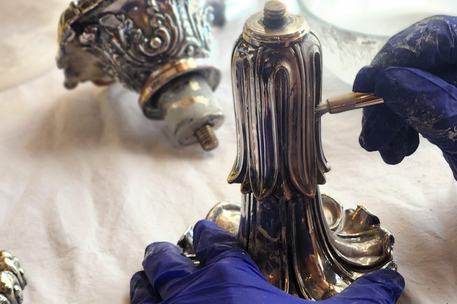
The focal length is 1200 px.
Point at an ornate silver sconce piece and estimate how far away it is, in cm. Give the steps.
Location: (292, 168)
Edge pixels: (257, 14), (319, 299)
Size in pixels = √((319 − 257)² + (299 − 14)²) = 292 px
Physical size ≈ 13.6 cm
Depth = focal length × physical size / size in pixels = 1200 × 13.6 / 292 = 55.9 cm
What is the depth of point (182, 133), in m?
0.677
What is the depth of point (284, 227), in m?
0.572
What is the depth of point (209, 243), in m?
0.581
